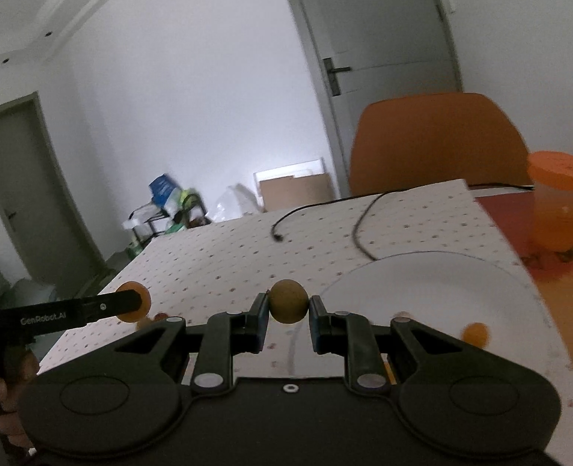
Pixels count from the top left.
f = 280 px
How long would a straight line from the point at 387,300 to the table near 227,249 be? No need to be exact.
Around 1 ft.
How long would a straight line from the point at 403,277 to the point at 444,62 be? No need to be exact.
Around 5 ft.
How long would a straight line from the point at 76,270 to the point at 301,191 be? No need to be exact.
Around 7 ft.
